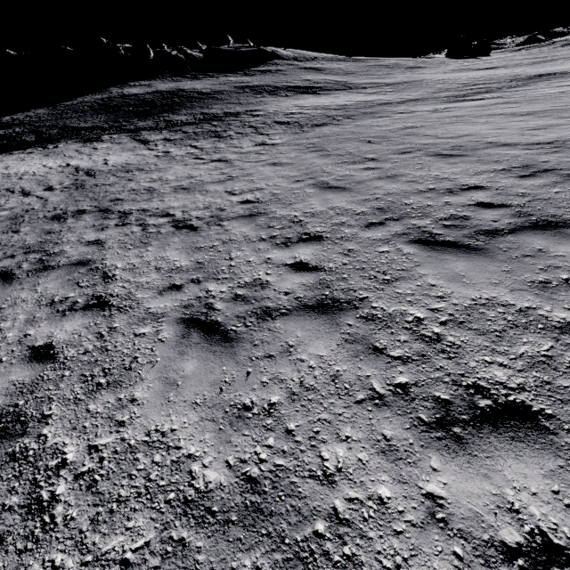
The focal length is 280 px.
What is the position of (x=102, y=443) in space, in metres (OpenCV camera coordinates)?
(-1.83, 1.60, 2.86)

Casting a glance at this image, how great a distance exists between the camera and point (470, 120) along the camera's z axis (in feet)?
42.0

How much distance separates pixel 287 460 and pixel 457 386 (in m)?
1.77

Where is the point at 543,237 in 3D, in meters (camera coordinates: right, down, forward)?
(4.16, -0.77, 4.58)

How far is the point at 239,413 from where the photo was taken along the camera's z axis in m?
2.90

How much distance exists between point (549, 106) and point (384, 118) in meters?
7.59

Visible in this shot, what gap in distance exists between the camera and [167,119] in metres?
27.2

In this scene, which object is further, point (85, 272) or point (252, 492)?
point (85, 272)

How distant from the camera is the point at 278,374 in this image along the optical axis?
3217mm

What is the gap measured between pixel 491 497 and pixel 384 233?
14.0 feet

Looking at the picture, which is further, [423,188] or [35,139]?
[35,139]

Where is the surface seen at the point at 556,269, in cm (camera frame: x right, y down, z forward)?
(374, -21, 393)

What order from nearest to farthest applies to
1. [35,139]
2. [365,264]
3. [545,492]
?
[545,492]
[365,264]
[35,139]

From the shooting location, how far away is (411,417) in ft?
8.56

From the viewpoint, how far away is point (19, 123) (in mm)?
30469

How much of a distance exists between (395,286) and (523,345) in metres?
1.58

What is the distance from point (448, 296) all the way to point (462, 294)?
0.18m

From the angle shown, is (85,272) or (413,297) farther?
(85,272)

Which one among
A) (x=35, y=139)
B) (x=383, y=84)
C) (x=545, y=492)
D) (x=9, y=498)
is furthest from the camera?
(x=383, y=84)

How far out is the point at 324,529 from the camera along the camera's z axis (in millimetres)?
2062

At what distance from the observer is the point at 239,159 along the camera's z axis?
13.3 m

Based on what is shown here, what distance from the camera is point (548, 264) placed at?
13.3ft

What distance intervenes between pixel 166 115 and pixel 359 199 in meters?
29.9
